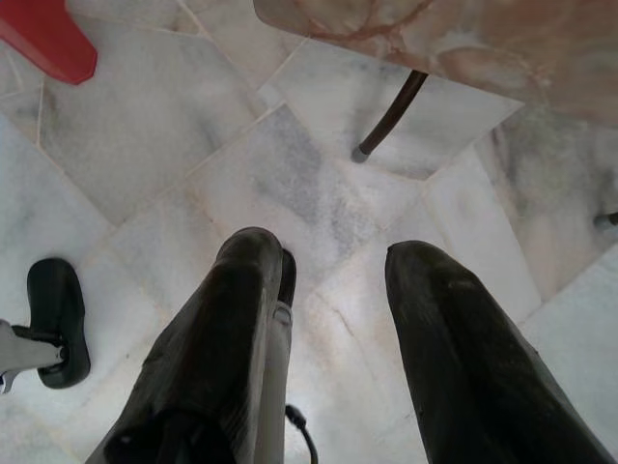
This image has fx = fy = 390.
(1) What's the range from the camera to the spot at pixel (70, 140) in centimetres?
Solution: 61.1 centimeters
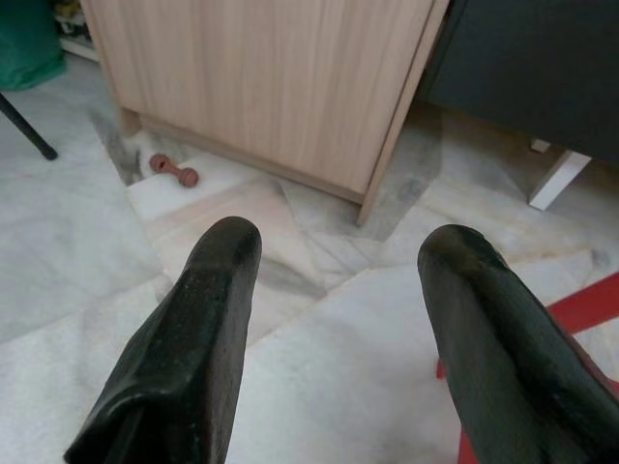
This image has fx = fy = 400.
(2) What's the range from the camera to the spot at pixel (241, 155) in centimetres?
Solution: 83.9 centimeters
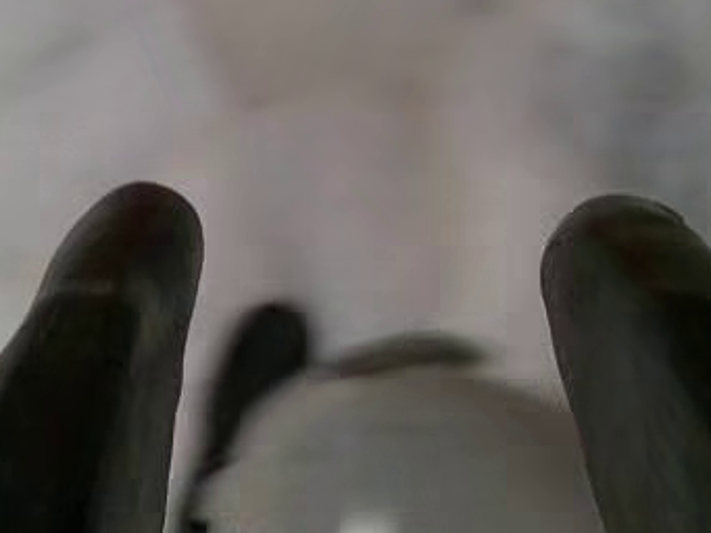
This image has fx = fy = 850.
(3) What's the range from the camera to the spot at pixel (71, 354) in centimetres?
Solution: 6.5 centimeters
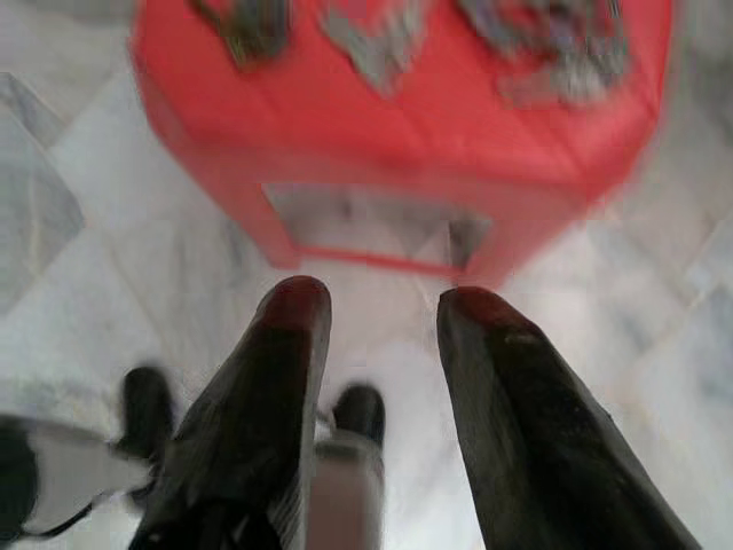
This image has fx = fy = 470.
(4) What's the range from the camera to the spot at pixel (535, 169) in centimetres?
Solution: 21.7 centimeters
